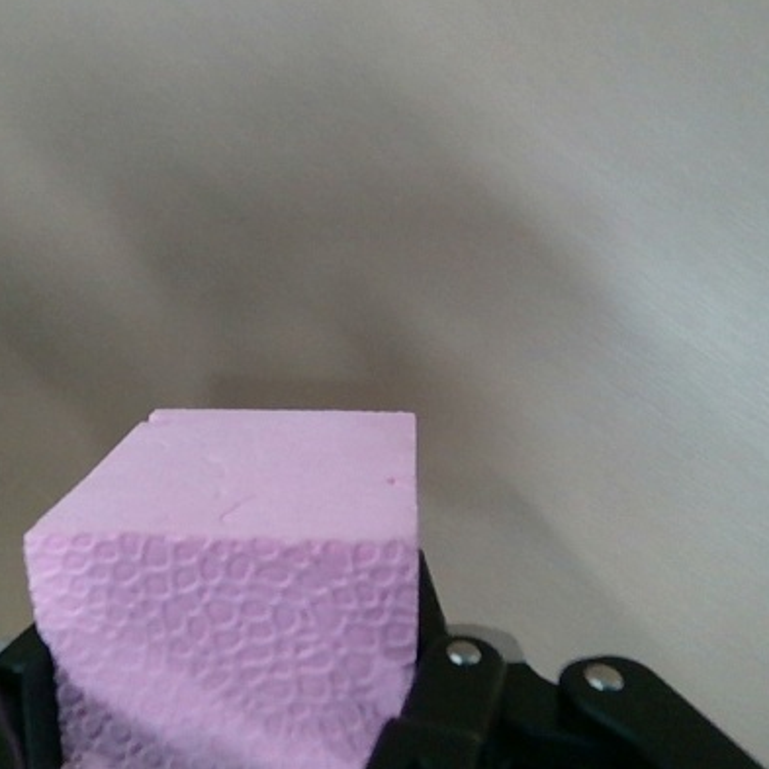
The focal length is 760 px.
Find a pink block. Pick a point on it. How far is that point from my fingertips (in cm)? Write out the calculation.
Where the fingertips would meet: pixel (258, 582), depth: about 16.4 cm
Pink block: pixel (222, 578), depth: about 11.1 cm
Forward = object depth - fingertip depth = 11.1 - 16.4 = -5.3 cm
Right of the fingertips: about -0.2 cm
Down from the fingertips: about -2.0 cm
Total distance = sqrt(forward^2 + right^2 + down^2) = sqrt((-5.3)^2 + (-0.2)^2 + (-2.0)^2) = 5.7 cm
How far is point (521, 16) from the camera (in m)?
0.201
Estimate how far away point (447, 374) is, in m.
0.214
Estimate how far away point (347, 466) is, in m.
0.138
